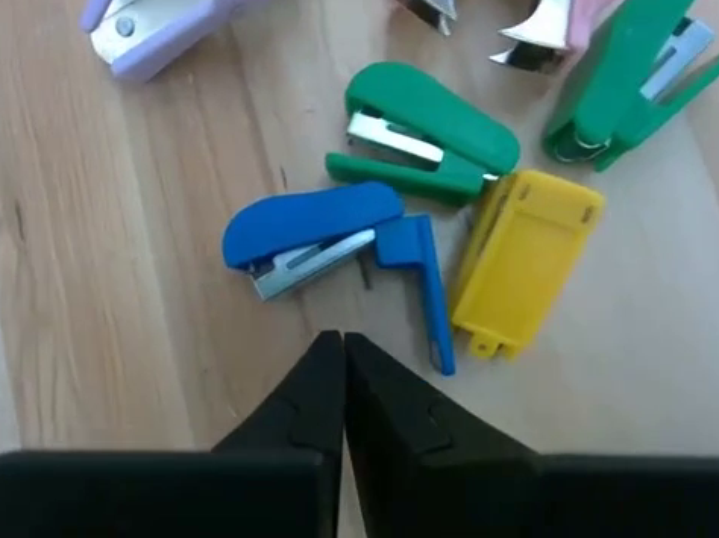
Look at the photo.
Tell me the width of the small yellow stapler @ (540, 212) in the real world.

1.9 centimetres.

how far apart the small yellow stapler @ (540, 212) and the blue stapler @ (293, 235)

4.9 centimetres.

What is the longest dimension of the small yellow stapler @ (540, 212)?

3.9 centimetres.

